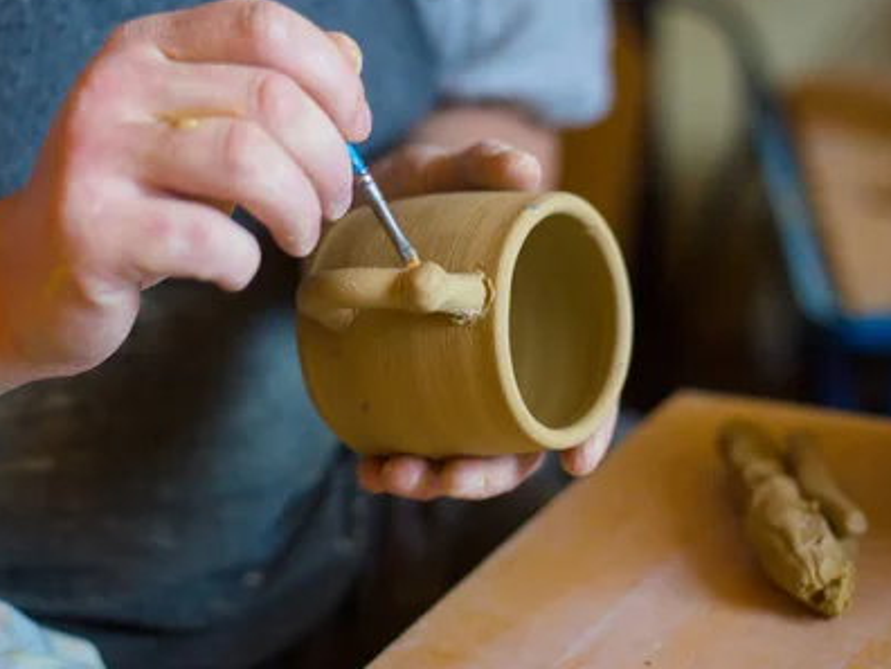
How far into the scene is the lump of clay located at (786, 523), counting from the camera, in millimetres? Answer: Its depth is about 695 millimetres.
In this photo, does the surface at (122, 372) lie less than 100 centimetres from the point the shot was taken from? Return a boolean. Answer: true
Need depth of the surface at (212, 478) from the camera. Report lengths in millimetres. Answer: Somewhere near 834 millimetres.
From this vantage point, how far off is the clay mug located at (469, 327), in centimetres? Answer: 66.4 centimetres, roughly.
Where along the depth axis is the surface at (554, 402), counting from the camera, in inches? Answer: Roughly 28.9 inches.
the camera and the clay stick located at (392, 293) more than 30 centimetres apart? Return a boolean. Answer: true
